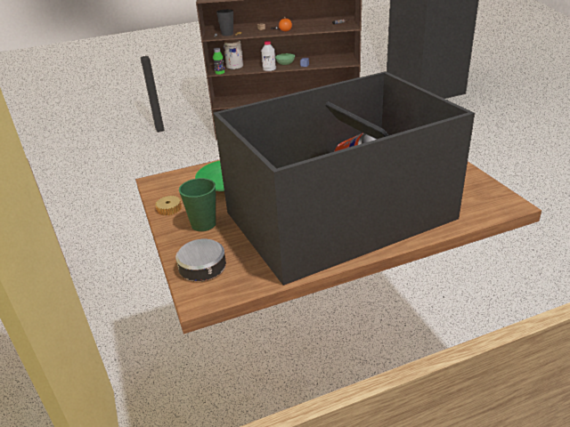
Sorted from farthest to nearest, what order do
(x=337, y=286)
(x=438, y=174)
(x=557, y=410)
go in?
1. (x=337, y=286)
2. (x=438, y=174)
3. (x=557, y=410)

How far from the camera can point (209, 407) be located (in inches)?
58.65

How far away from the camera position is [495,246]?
201.1 cm

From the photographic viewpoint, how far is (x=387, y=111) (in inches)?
43.94

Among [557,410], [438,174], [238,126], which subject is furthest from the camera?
[238,126]

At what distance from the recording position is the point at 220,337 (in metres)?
1.708

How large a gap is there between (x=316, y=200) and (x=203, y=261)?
22.6cm

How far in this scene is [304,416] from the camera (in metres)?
0.506

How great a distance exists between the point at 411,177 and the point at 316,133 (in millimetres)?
256

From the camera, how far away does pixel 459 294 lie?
71.27 inches

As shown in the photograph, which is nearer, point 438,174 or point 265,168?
point 265,168

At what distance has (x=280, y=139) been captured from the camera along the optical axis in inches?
41.35

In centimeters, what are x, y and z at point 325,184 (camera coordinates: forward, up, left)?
(82.5, 4.5, -6.3)

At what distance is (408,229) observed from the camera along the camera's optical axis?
967 millimetres

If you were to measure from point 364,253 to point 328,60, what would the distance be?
2.081 metres

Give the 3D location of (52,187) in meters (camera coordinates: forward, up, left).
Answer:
(2.596, 0.129, 1.140)

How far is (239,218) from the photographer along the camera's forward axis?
1018 mm

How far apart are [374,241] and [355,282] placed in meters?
0.973

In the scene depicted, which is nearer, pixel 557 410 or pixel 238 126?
pixel 557 410

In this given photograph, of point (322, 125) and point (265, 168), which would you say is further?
point (322, 125)

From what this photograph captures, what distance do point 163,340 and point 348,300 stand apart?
632 millimetres

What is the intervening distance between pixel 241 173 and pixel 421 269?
1.193 m

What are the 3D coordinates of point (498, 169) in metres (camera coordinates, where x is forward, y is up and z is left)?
(2.487, 0.208, -1.005)
